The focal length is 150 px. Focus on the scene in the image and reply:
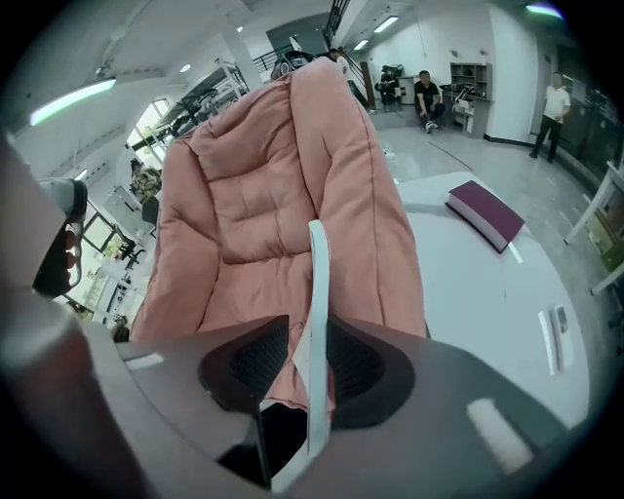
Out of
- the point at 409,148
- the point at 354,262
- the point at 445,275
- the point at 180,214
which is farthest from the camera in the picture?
the point at 409,148

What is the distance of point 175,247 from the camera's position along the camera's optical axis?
33.3 centimetres

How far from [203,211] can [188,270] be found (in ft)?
0.63

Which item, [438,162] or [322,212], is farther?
[438,162]

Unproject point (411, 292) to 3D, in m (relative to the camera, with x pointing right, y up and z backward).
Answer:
(0.109, -0.052, -0.135)

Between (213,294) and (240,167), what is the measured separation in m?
0.39

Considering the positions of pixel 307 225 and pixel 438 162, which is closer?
pixel 307 225

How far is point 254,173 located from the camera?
396 mm

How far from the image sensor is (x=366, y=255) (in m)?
0.17

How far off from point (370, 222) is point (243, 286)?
36.8 cm

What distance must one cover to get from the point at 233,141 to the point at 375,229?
42.7cm

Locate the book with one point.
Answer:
(317,323)

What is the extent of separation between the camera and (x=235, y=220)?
1.429ft

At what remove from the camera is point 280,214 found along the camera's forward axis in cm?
39.9

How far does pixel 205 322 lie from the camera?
337mm

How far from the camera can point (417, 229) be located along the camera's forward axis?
336mm

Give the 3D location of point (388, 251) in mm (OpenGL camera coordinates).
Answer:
(90, -9, -157)

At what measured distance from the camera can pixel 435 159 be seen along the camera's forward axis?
1.22 meters
